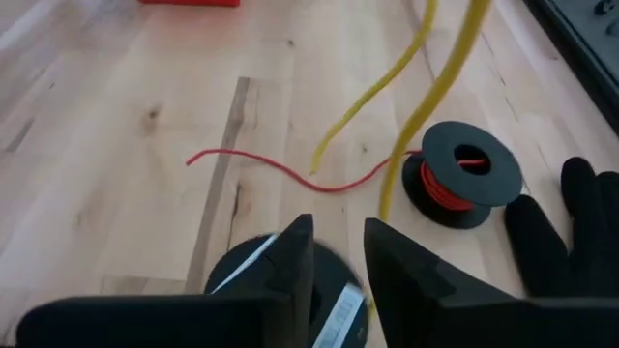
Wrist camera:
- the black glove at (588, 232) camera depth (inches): 8.2
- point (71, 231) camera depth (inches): 6.5
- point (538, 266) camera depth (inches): 7.5
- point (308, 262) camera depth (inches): 3.1
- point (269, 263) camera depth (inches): 2.7
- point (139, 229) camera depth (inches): 6.8
